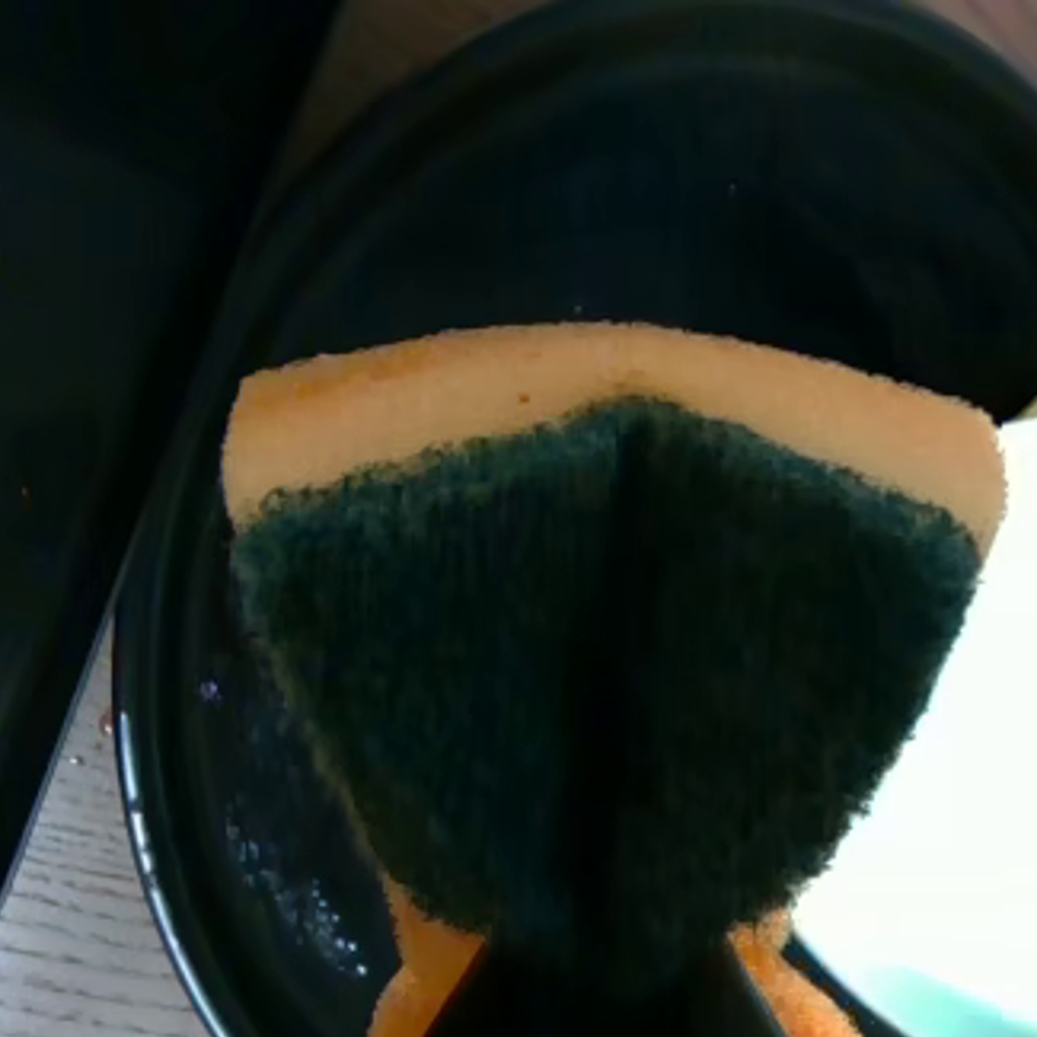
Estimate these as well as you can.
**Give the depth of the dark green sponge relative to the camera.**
7.0cm.

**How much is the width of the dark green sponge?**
4.5cm.

